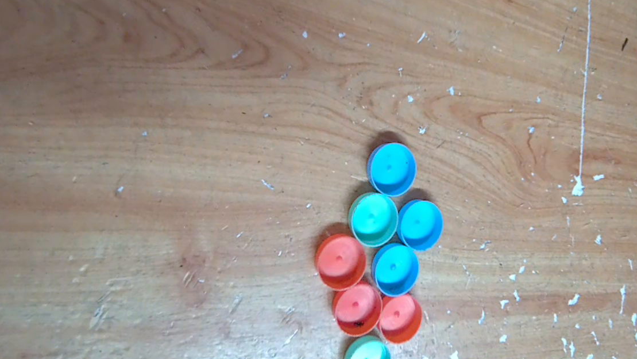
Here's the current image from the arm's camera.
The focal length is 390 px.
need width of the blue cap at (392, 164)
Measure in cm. About 2.7 cm across.
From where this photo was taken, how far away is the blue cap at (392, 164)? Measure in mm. Maybe 209 mm.
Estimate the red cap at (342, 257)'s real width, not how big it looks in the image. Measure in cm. Somewhere near 2.6 cm.
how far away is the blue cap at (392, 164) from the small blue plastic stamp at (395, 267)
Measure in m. I'd say 0.054 m.
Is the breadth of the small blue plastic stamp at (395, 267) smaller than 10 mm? no
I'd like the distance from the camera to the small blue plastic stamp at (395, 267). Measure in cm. 21.7 cm.
